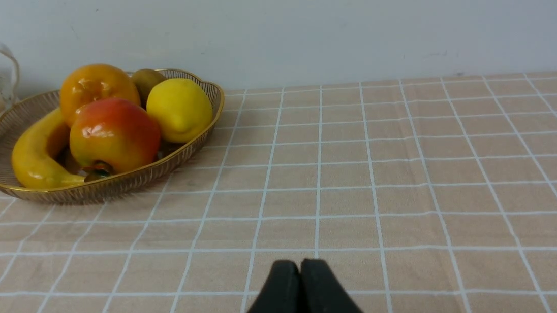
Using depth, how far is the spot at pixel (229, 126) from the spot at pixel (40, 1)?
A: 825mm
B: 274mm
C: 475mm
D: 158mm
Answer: B
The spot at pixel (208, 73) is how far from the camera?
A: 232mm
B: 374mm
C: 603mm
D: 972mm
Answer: C
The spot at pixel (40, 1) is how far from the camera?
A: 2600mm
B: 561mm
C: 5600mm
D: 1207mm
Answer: B
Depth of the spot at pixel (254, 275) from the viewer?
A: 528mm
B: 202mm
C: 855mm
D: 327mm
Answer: D
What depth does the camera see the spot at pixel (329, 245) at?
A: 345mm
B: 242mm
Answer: A
